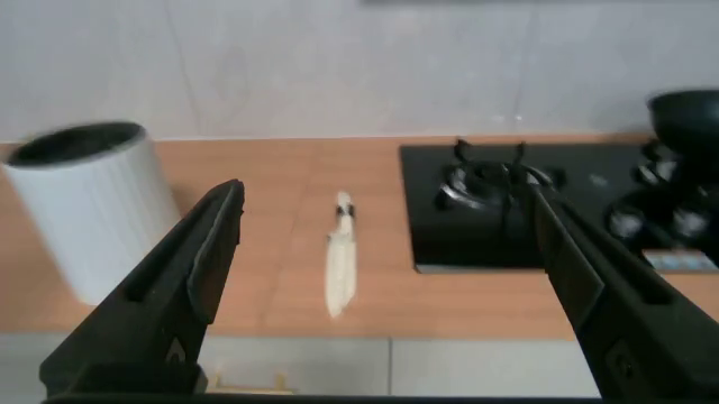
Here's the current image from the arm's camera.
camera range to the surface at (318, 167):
80 cm.
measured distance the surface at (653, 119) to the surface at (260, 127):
85 cm.
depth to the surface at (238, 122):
95 cm.
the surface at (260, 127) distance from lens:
95 cm.
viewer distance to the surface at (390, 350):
42 cm.
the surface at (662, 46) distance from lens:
81 cm.
